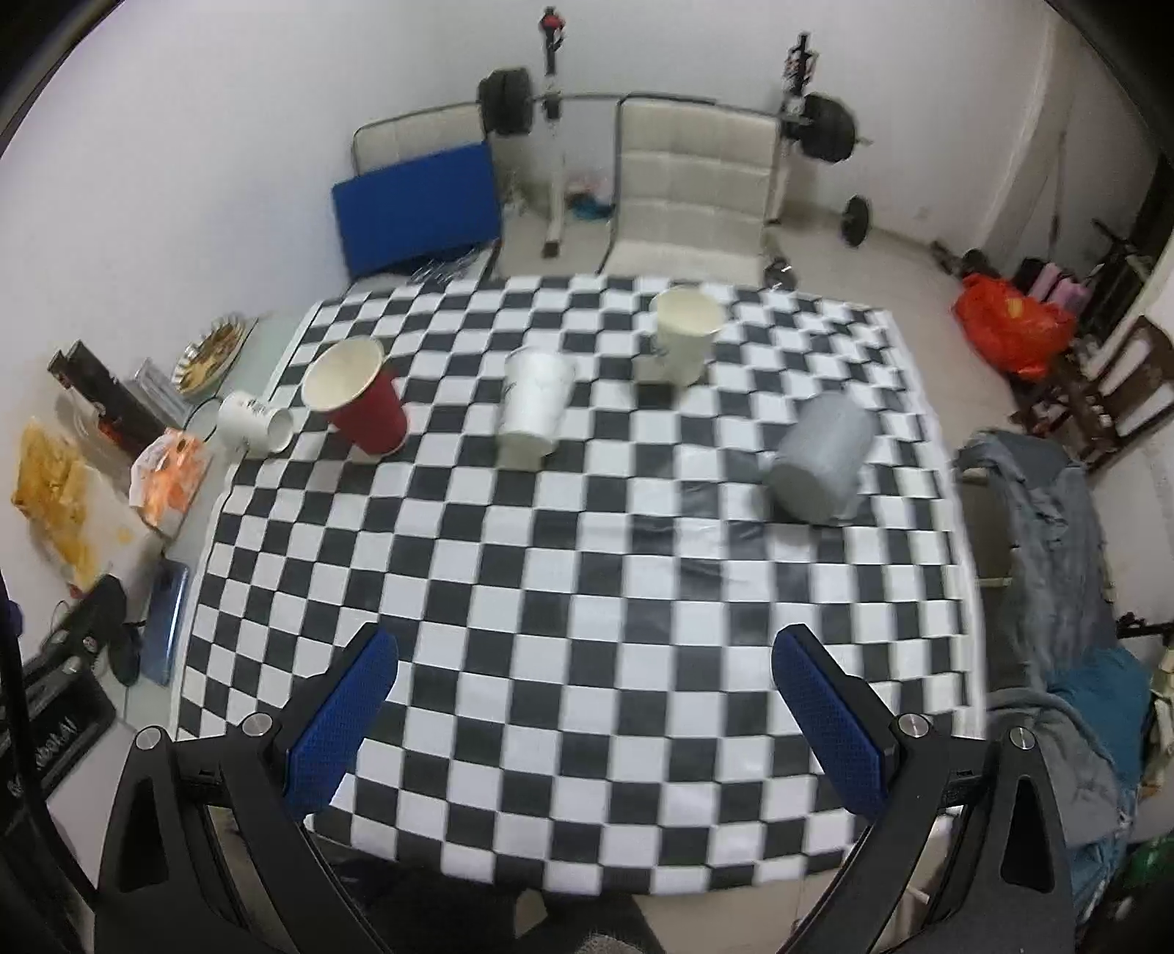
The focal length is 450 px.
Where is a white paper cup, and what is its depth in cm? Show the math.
Pixel: (540, 379)
Opposite edges: (527, 470), (543, 350)
Apparent span = √((543 − 527)² + (470 − 350)²) = 121 px
Physical span ≈ 11.8 cm
Depth = focal length × physical span / apparent span = 450 × 11.8 / 121 = 43.9 cm
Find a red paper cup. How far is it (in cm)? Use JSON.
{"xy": [348, 385], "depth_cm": 38.6}
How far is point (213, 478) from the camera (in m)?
0.46
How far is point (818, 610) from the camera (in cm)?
36.7
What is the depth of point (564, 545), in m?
0.41
